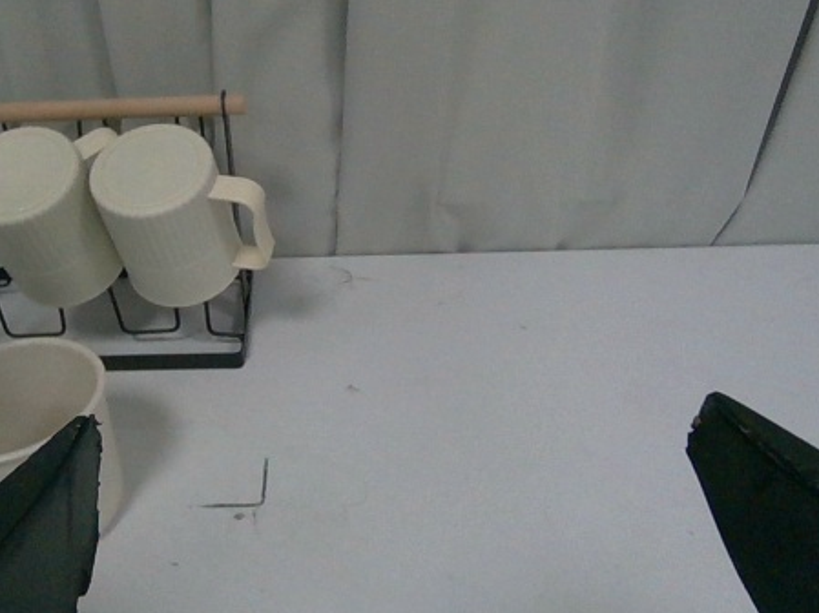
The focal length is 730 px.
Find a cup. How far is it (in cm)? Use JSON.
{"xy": [20, 188], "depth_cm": 42.1}
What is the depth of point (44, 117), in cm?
48.2
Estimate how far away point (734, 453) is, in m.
0.088
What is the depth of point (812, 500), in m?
0.075
